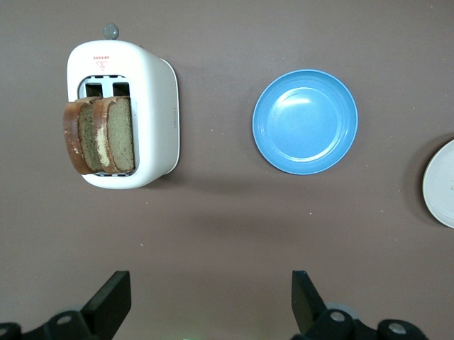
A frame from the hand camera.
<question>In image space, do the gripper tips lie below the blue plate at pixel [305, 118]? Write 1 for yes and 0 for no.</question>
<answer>1.</answer>
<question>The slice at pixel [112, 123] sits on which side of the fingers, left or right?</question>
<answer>The slice at pixel [112, 123]? left.</answer>
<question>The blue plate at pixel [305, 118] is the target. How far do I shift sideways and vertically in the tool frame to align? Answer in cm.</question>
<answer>Move 15.8 centimeters right and 13.6 centimeters up.</answer>
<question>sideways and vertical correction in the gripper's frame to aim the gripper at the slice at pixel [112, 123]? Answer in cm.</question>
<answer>Go 14.2 centimeters left and 10.9 centimeters up.</answer>
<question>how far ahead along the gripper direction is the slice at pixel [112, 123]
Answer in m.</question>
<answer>That'd be 0.201 meters.</answer>
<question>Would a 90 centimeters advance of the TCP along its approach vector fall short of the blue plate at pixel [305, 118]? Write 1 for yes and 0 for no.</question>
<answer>0</answer>
